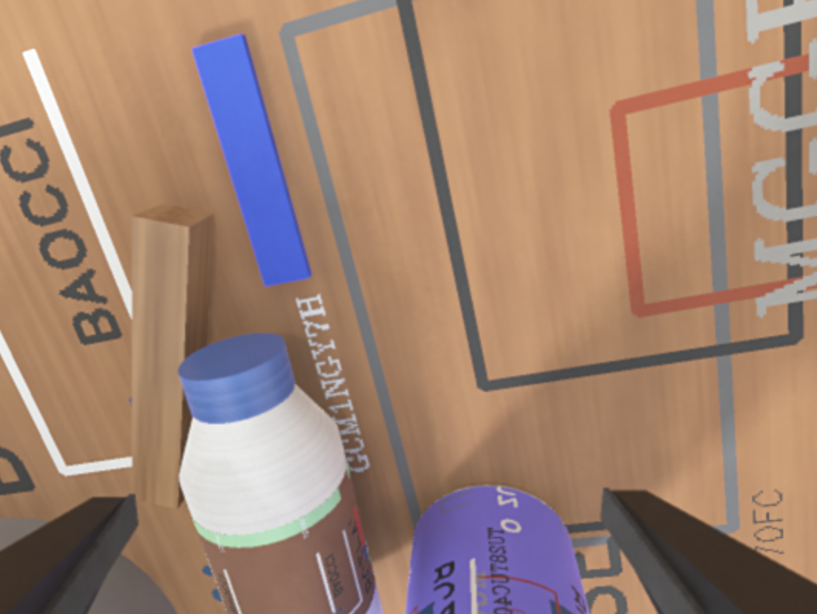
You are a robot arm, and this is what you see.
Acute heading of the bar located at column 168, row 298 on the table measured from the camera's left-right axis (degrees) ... 80
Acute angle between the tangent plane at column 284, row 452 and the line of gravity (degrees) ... 40
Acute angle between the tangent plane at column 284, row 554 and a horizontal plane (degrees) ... 22
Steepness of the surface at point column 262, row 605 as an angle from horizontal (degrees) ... 2
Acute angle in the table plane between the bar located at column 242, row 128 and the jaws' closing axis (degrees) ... 77
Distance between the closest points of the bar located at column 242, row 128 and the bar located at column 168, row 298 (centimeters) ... 1.0
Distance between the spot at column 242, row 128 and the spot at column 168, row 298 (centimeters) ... 5.2
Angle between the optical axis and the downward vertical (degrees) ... 21
